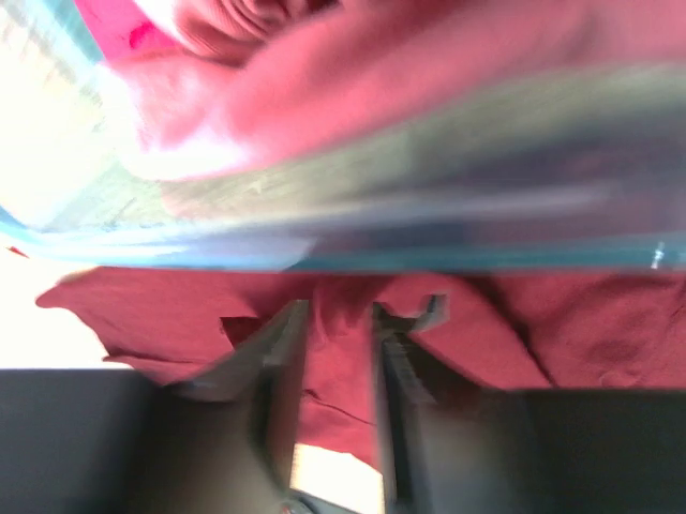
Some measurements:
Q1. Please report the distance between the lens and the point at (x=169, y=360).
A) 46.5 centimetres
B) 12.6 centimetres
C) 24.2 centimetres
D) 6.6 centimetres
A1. A) 46.5 centimetres

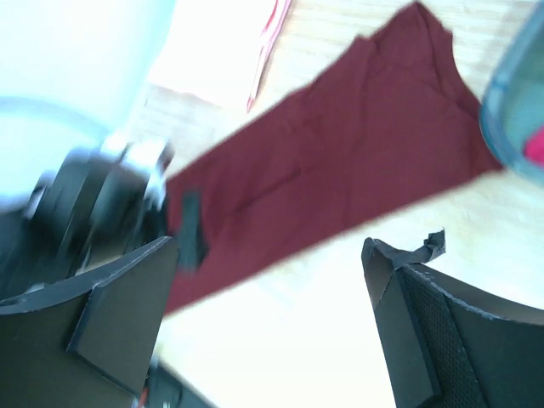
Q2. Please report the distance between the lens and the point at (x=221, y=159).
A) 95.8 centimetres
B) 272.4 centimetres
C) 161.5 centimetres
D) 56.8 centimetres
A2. D) 56.8 centimetres

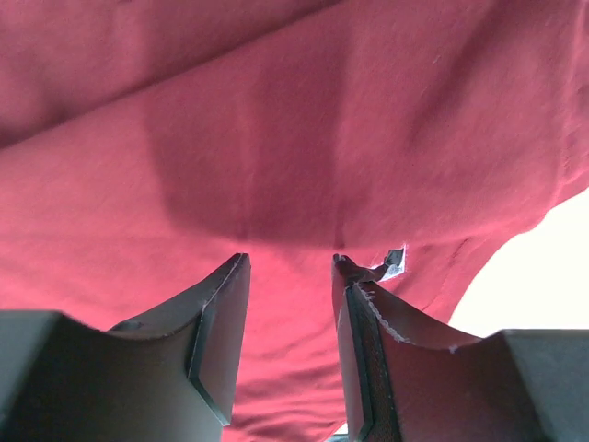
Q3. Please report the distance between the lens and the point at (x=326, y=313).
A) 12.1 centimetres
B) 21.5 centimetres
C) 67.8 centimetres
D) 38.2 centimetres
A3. B) 21.5 centimetres

